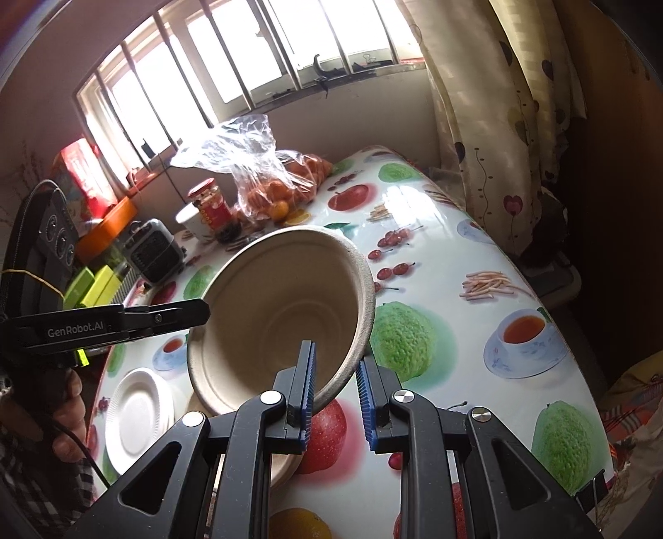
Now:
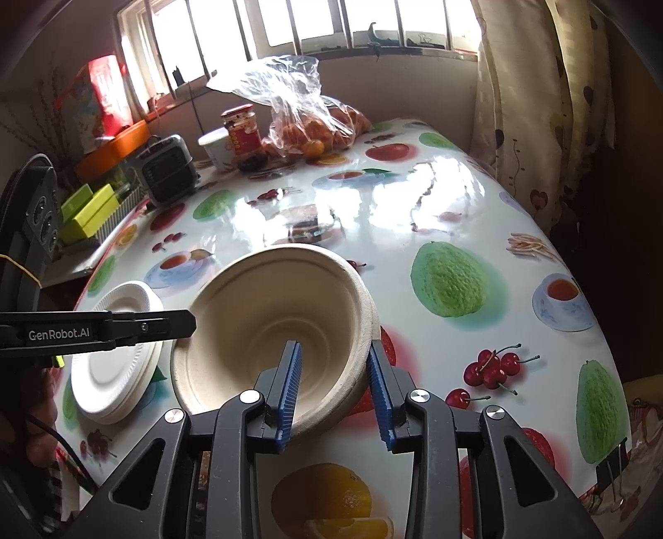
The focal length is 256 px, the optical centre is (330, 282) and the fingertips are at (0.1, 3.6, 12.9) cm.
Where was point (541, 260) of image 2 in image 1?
[499, 299]
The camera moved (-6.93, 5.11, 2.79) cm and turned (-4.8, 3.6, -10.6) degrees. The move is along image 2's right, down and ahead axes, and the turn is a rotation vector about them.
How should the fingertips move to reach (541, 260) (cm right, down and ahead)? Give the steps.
In image 1: (499, 299)
Lens distortion: too large to triangulate
Depth by eye: about 19.8 cm
Right of the camera: about 21.9 cm
Down from the camera: about -2.2 cm
From the fingertips = (right, down, depth) - fingertips = (21.9, -2.2, 19.8) - (0.1, 3.6, 12.9) = (21.8, -5.8, 6.9) cm
Between the fingers? no
